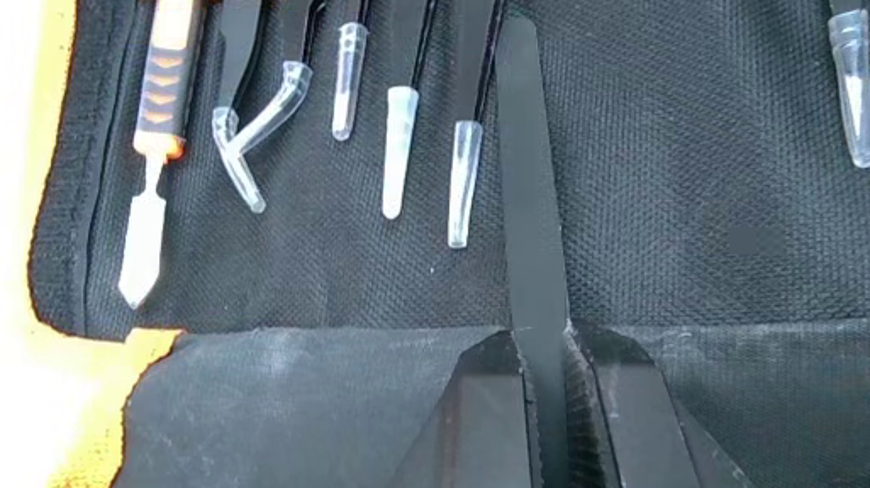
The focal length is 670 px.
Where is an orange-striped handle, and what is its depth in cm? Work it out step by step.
Location: (177, 17)
Opposite edges: (144, 69), (193, 77)
Apparent size = sqrt((193 - 144)^2 + (77 - 69)^2) = 50 px
Actual size ≈ 1.1 cm
Depth = focal length * actual size / apparent size = 670 * 1.1 / 50 = 14.7 cm
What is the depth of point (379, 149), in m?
0.134
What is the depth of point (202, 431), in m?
0.116
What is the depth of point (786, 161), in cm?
10.5
